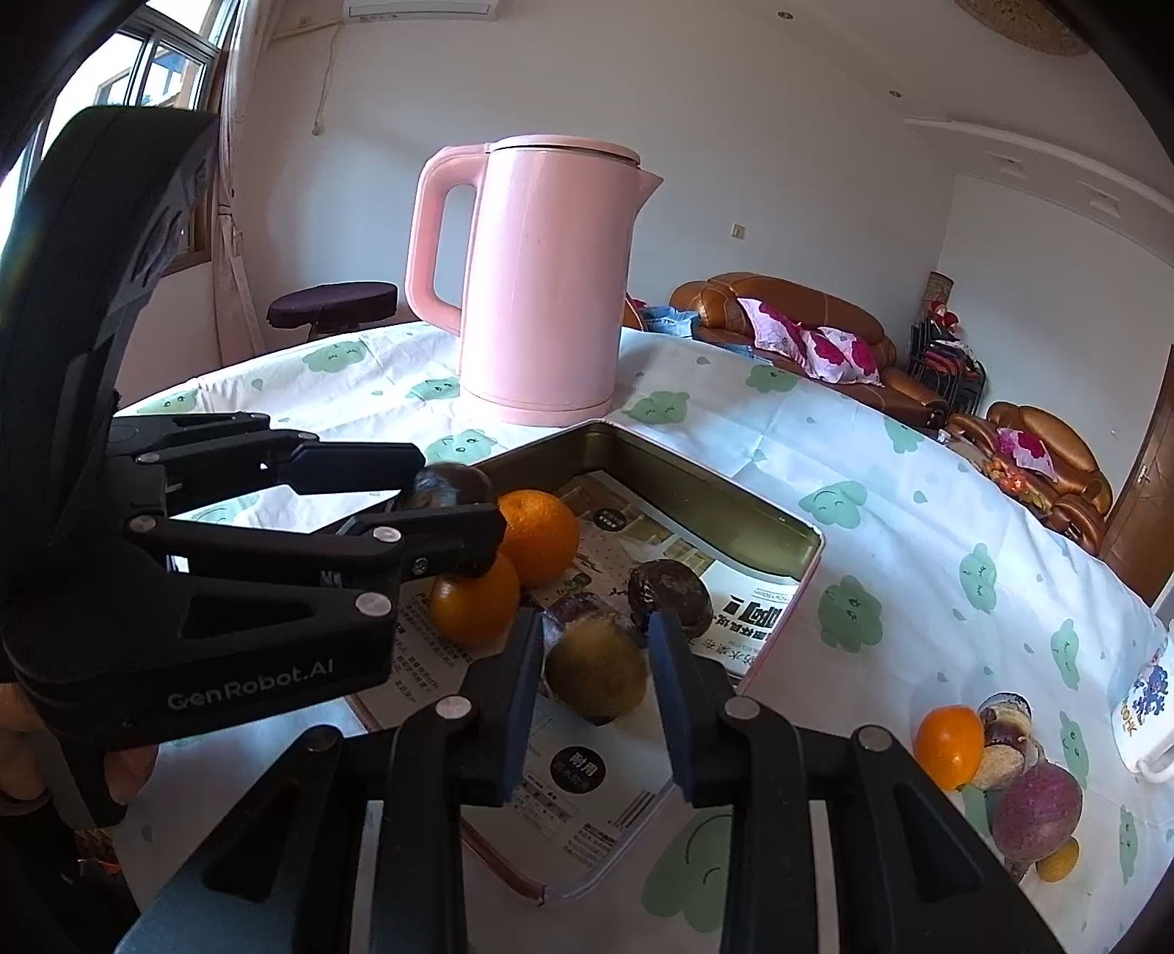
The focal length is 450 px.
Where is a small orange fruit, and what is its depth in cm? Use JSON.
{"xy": [540, 544], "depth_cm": 19.0}
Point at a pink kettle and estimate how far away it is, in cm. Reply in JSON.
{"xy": [556, 207], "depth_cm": 26.5}
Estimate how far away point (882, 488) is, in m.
0.317
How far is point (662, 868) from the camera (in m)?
0.110
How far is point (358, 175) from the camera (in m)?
1.538
